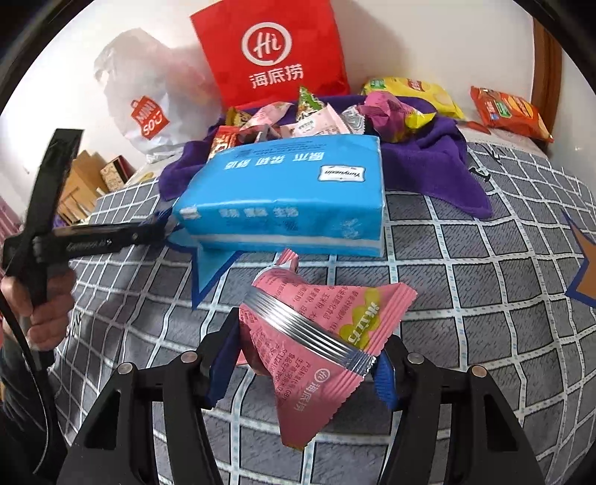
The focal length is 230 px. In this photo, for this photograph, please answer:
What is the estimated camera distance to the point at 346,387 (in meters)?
0.071

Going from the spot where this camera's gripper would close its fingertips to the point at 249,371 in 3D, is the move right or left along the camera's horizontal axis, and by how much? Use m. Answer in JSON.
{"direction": "left", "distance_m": 0.033}

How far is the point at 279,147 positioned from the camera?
0.164 meters

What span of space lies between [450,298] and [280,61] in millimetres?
394

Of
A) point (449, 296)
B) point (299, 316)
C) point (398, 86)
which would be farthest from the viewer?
point (398, 86)

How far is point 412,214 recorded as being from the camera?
0.571 feet

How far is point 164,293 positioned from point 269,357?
0.149m

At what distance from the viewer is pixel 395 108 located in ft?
0.673

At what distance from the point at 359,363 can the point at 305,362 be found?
0.020 m

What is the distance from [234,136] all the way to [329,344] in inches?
11.03

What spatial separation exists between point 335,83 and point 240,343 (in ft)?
1.240

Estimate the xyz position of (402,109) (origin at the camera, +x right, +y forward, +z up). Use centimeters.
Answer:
(11.5, 20.8, 16.7)

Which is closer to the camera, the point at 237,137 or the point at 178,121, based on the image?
the point at 237,137

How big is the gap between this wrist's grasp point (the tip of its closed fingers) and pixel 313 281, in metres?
0.034

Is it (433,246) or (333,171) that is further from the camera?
(433,246)

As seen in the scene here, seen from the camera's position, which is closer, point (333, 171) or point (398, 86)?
point (333, 171)

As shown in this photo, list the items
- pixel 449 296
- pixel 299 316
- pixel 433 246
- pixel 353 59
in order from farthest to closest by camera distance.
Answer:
pixel 353 59 > pixel 433 246 > pixel 449 296 > pixel 299 316

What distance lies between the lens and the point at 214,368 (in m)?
0.070

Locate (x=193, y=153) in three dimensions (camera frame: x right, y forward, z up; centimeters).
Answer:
(-15.3, 27.5, 14.2)

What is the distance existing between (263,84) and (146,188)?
268 millimetres

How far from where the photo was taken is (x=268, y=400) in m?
0.107

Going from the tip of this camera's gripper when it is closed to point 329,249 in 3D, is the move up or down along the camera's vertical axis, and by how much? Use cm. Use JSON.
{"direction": "up", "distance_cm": 4.0}

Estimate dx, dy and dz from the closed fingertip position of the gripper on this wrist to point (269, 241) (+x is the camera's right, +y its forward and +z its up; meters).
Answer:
(-0.025, 0.036, 0.046)

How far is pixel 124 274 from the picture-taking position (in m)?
0.209

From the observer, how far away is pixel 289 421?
0.072 meters

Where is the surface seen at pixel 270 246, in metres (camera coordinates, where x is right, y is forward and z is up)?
(-0.024, 0.171, 0.006)

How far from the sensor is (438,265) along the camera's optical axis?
141mm
